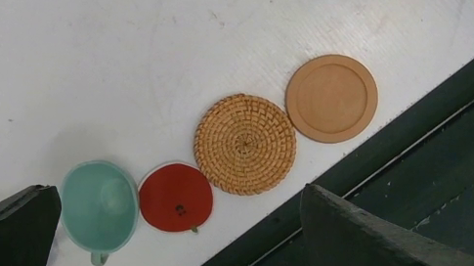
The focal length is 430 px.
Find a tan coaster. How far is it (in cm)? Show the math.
Pixel: (332, 98)
Opposite edges: (285, 98), (377, 98)
Apparent size = 377 - 285 = 92 px
Physical size: about 9.0 cm
Distance from the camera = focal length * physical size / apparent size = 430 * 9.0 / 92 = 42.1 cm
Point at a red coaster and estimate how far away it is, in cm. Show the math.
Pixel: (177, 198)
Opposite edges: (139, 197), (213, 197)
Apparent size = 213 - 139 = 74 px
Physical size: about 8.4 cm
Distance from the camera = focal length * physical size / apparent size = 430 * 8.4 / 74 = 48.8 cm
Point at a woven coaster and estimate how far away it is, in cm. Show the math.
Pixel: (246, 145)
Opposite edges: (193, 144), (295, 144)
Apparent size = 295 - 193 = 102 px
Physical size: about 10.7 cm
Distance from the camera = focal length * physical size / apparent size = 430 * 10.7 / 102 = 45.1 cm
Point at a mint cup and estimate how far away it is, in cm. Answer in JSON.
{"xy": [99, 206], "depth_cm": 48.2}
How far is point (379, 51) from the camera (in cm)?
42.6
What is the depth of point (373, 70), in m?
0.428
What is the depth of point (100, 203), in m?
0.483
